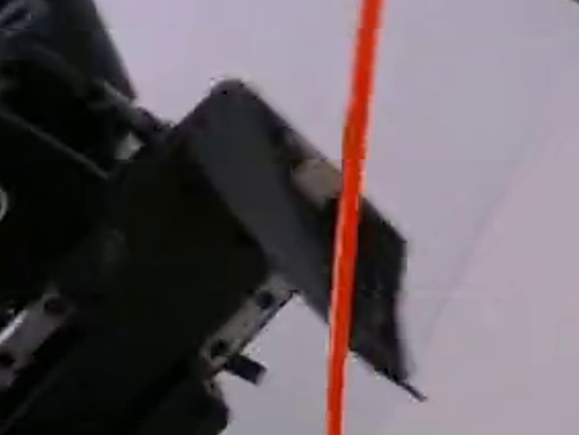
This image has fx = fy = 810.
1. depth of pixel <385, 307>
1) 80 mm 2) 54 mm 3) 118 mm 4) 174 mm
4
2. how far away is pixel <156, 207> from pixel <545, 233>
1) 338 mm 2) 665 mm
2
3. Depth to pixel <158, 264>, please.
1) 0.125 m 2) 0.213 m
2
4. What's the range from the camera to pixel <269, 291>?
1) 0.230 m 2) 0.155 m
1
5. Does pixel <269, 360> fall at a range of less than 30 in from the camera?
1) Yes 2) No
2
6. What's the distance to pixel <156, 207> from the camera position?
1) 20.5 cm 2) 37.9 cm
1
